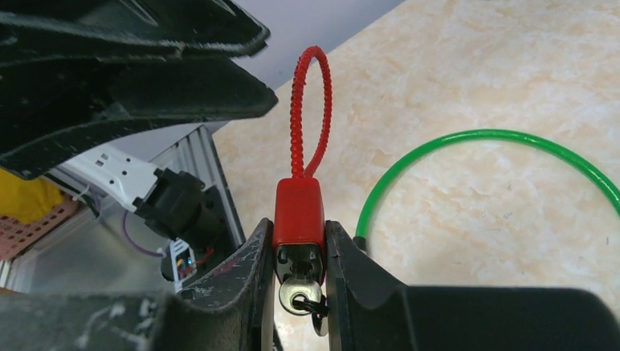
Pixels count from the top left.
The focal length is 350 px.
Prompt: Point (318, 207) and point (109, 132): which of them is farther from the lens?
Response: Point (109, 132).

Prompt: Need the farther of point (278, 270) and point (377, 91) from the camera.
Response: Point (377, 91).

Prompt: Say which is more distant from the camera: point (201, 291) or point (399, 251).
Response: Point (399, 251).

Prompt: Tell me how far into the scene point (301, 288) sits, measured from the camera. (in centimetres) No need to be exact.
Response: 12 cm.

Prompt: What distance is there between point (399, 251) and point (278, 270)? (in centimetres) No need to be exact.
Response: 34 cm.

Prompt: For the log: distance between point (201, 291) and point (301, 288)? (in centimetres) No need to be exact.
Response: 5 cm.

